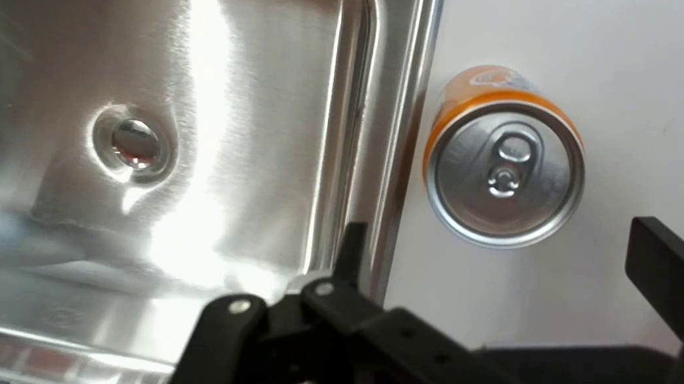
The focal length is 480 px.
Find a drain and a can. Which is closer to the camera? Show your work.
Drain: pixel (135, 143), depth ~ 41.8 cm
Can: pixel (504, 153), depth ~ 17.5 cm
Comparison: 17.5 < 41.8
Closer to the camera: can
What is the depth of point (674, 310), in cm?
13.2
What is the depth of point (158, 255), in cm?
44.2
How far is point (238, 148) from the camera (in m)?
0.401
